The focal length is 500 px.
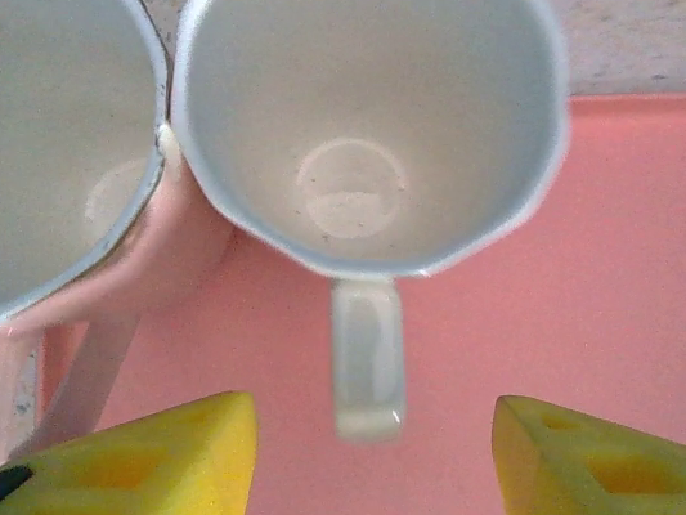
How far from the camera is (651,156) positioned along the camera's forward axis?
21.6 centimetres

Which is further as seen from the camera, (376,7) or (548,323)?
(548,323)

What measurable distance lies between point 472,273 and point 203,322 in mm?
112

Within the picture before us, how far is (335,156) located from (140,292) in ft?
0.321

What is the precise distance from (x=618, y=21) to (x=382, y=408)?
0.743 feet

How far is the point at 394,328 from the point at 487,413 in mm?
117

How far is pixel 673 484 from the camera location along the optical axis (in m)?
0.062

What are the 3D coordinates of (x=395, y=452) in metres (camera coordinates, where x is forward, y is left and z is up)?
(0.199, -0.021, -0.077)

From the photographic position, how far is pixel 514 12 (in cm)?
10.7

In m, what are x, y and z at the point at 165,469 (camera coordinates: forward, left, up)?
(0.066, 0.023, -0.027)

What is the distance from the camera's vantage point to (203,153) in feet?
0.328

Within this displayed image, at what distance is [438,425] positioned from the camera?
20.1cm

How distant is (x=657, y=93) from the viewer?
223mm

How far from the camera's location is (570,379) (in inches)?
8.02

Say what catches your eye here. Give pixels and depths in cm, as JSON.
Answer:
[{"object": "pink tray", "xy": [650, 303], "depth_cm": 20.8}, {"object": "single looped handle", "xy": [368, 361], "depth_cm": 10.5}]

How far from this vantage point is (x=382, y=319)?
10.5 centimetres

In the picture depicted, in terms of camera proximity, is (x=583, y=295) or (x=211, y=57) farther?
(x=583, y=295)

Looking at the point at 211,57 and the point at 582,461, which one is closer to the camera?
the point at 582,461
